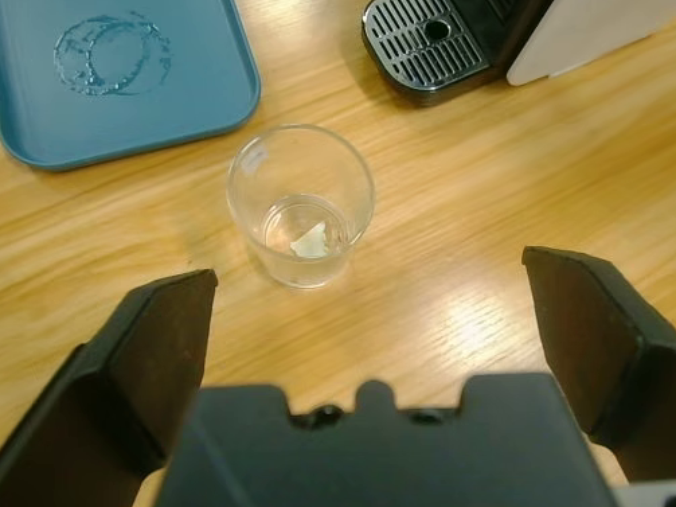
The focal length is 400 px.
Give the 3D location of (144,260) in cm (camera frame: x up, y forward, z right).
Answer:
(-0.5, 26.8, -12.5)

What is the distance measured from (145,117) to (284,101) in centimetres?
9.5

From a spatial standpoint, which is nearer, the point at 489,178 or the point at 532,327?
the point at 532,327

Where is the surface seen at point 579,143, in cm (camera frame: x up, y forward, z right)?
(8.8, 32.1, 19.5)

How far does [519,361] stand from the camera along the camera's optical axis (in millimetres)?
269

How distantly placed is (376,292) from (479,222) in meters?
0.095

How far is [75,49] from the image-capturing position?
0.998 feet

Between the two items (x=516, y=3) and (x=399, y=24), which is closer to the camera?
(x=516, y=3)

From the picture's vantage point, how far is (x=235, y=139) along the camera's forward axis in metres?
0.297

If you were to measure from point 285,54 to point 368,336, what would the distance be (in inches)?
8.59

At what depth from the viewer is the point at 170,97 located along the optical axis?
29.9 cm

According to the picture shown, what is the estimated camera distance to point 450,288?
0.279 meters

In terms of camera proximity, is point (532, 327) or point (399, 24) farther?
point (399, 24)

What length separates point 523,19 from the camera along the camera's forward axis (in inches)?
10.39

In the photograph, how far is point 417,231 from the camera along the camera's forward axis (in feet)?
0.947

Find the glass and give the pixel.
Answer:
[301,206]

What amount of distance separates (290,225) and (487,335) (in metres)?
0.158

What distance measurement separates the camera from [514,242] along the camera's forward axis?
0.293 m
